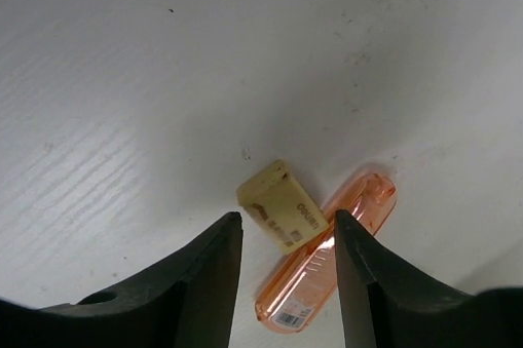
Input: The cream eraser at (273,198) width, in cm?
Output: around 2.2 centimetres
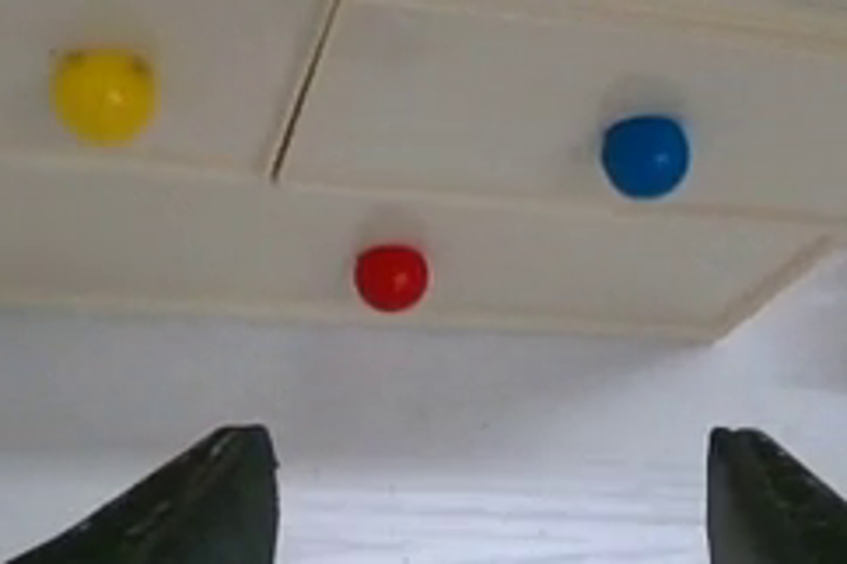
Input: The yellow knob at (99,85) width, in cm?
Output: around 1.8 centimetres
